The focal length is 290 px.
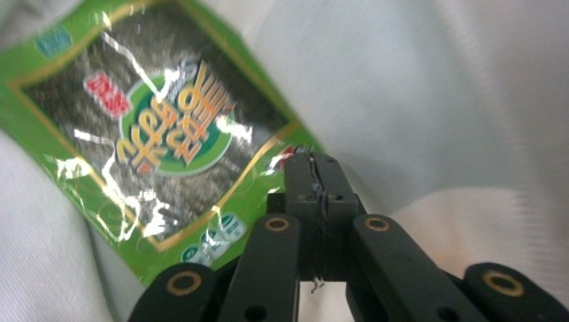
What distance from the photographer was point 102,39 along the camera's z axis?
13.1 centimetres

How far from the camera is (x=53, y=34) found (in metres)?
0.12

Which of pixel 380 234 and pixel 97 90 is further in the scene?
pixel 97 90

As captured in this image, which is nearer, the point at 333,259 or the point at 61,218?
the point at 333,259

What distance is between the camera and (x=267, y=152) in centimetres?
13.8

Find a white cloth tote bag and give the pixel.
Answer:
[436, 99]

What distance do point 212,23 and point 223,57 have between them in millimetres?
19

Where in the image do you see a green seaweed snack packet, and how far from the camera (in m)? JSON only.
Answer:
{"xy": [168, 126], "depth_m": 0.132}

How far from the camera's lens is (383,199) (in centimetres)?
12.3

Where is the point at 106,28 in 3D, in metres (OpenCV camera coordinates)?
(-0.081, -0.060, 0.132)

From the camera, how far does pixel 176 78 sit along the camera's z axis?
0.14 m

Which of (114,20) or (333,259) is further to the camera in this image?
(114,20)

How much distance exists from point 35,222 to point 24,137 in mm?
34

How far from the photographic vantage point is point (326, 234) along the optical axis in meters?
0.08

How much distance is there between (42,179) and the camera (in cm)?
11.5

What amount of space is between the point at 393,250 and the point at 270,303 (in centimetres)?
2.9

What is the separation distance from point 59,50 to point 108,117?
35 mm

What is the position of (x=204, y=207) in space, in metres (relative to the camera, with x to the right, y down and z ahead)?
(-0.034, 0.020, 0.126)

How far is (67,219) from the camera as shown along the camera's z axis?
0.382 feet
